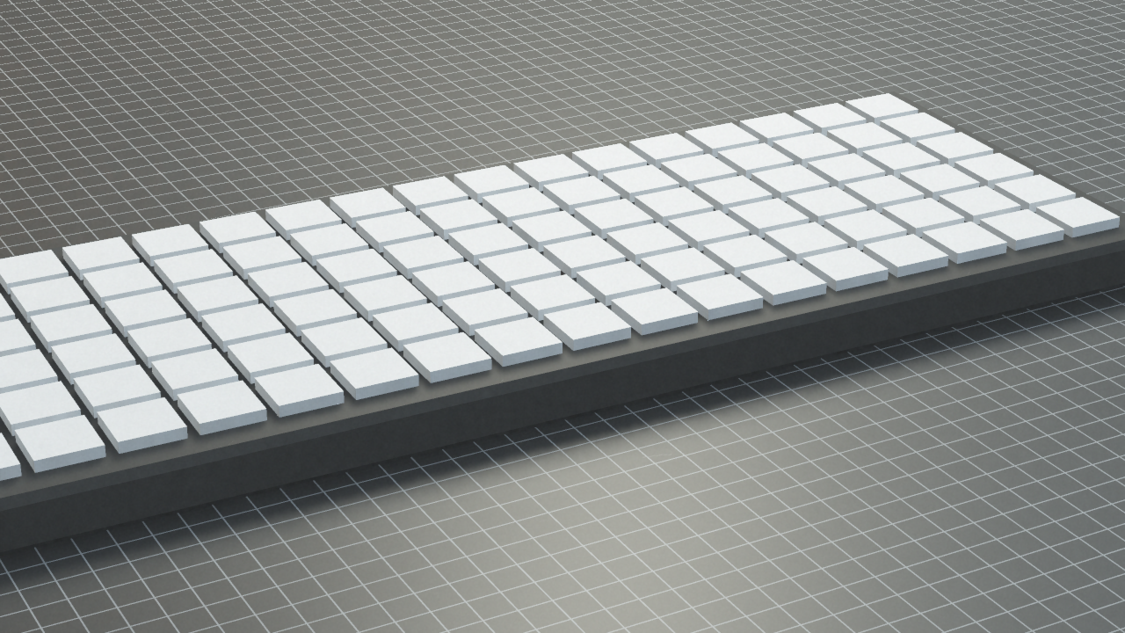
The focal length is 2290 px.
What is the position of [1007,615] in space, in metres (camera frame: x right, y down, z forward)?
(0.093, 0.062, 0.477)

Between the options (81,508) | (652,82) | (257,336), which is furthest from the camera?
(652,82)

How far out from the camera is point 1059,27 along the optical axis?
2.715 ft

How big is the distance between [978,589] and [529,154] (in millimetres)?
271

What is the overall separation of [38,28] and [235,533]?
1.221 feet

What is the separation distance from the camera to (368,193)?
2.102 ft

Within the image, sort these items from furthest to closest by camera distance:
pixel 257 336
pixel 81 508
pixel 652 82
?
pixel 652 82 → pixel 257 336 → pixel 81 508

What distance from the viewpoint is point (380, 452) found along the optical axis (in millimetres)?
532

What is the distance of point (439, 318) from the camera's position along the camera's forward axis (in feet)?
1.862

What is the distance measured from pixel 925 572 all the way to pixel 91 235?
28.0 cm

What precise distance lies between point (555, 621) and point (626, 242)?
0.523 ft

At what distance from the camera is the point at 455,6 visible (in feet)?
2.788

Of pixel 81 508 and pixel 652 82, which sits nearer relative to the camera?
pixel 81 508

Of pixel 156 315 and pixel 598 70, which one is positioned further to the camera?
pixel 598 70

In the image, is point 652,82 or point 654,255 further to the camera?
point 652,82

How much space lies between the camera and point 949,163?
2.185 ft

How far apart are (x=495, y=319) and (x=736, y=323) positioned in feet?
0.198

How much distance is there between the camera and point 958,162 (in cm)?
66.3

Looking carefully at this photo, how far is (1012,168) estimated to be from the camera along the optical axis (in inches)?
25.91

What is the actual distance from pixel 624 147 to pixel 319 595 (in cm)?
22.9

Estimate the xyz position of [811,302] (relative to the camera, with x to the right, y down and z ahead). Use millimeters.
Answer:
(63, -3, 583)

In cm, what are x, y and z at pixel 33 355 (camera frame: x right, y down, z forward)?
(-12.7, 0.9, 54.9)

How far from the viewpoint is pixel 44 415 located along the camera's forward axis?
0.521 metres
